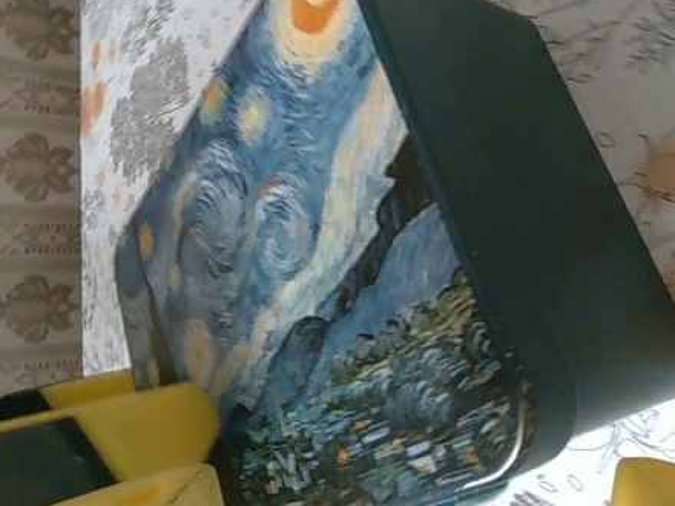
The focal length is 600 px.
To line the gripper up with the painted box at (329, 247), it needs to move 1.9 cm left.
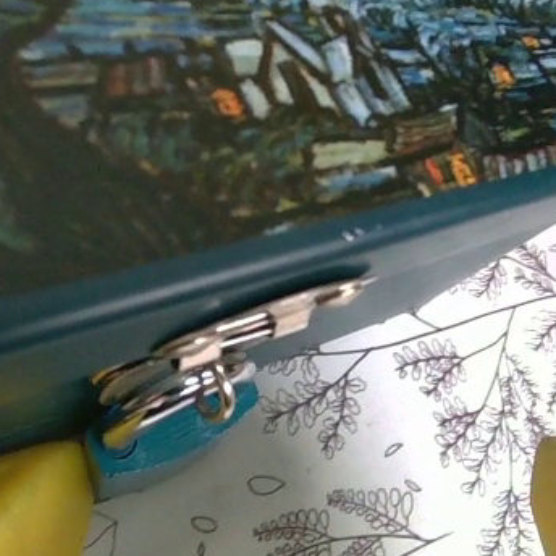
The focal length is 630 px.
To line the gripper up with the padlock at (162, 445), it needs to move 2.0 cm left.
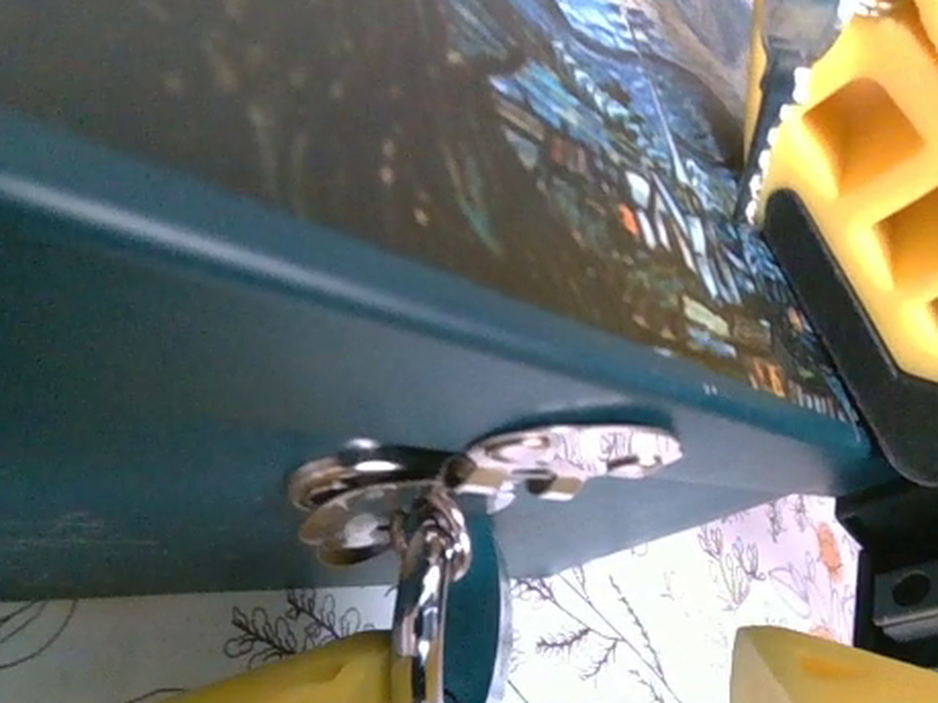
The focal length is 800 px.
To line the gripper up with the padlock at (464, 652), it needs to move 1.3 cm left.
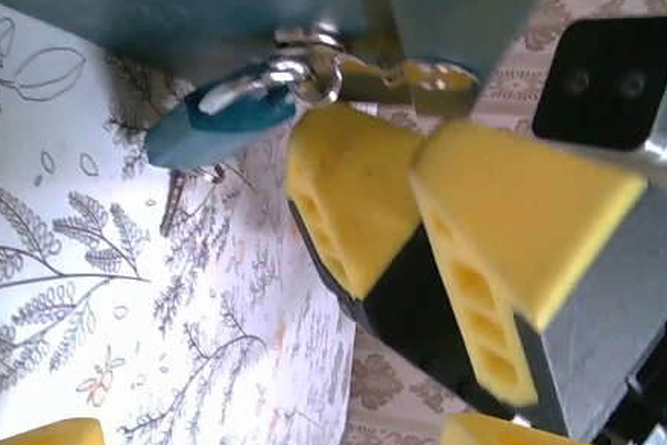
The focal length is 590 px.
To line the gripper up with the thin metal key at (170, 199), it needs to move 2.6 cm left.
